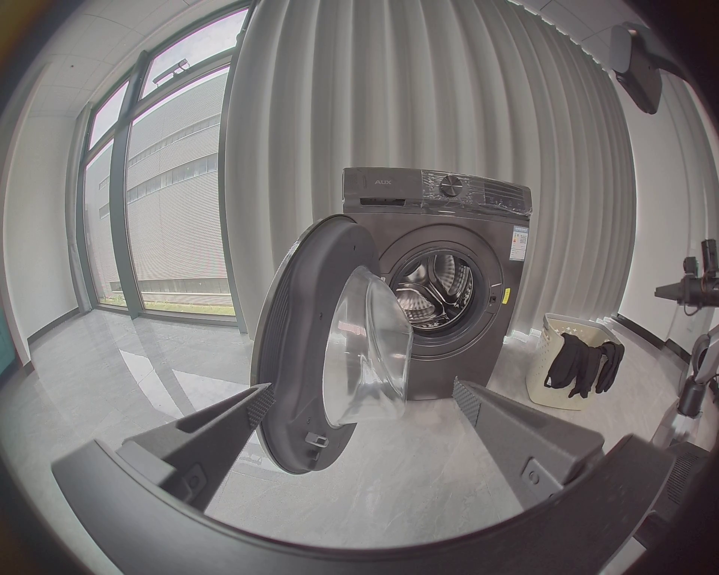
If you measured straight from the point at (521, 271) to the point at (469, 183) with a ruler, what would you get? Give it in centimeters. 33.6
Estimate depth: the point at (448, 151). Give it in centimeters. 80.3
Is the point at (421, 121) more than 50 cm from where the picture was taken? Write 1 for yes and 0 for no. 1
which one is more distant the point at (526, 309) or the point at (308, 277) point at (526, 309)
